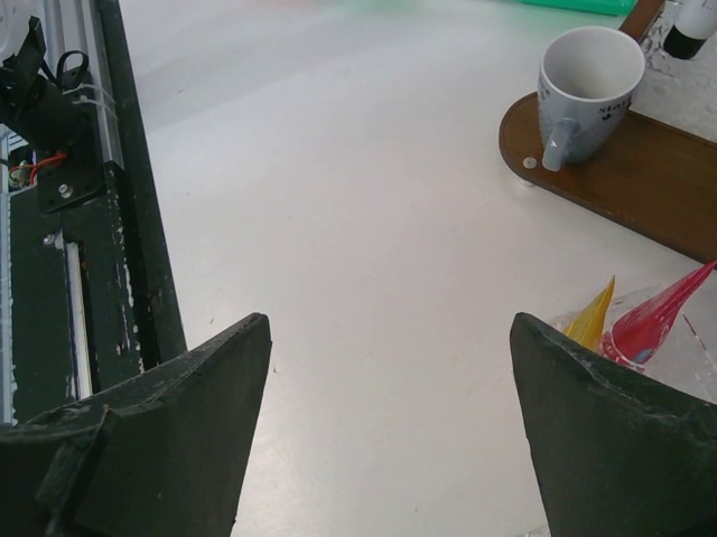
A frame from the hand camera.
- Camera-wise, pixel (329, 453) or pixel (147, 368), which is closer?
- pixel (329, 453)
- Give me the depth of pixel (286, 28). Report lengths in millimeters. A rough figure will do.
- 566 mm
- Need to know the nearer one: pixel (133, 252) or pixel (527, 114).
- pixel (527, 114)
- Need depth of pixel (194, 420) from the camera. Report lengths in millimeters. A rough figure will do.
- 93 mm
